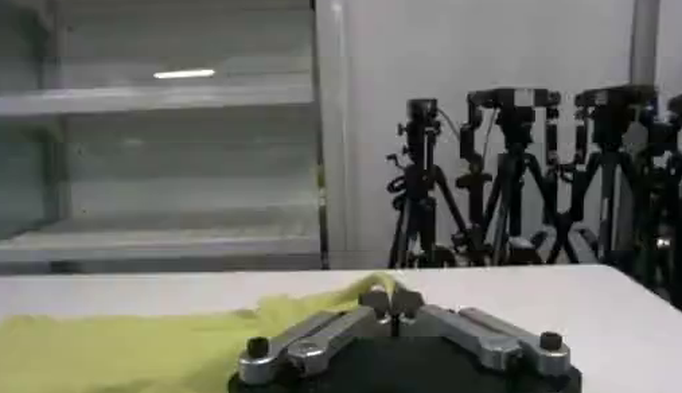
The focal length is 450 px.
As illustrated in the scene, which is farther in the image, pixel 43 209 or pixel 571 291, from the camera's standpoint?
pixel 43 209

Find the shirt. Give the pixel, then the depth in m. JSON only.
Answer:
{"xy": [80, 366], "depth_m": 0.426}

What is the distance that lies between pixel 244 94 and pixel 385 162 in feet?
2.16

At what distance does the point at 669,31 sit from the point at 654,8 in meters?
0.10

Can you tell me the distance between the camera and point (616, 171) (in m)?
1.19

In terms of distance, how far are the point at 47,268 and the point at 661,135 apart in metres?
1.71

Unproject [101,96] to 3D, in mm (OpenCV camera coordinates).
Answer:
(-558, -234, 1094)

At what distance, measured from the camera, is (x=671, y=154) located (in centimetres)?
123.9

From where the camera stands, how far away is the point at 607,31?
1.52m

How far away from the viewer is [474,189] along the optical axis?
3.799ft

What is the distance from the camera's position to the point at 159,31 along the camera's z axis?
4.777 feet

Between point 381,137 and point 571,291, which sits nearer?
point 571,291

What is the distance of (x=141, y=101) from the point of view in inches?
42.88

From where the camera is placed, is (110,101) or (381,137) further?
(381,137)

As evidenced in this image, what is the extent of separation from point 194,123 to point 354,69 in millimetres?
569

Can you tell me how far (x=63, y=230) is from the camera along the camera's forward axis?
1343 millimetres

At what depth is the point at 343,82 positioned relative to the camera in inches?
61.35

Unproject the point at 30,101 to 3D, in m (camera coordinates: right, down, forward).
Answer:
(-0.739, -0.226, 1.128)
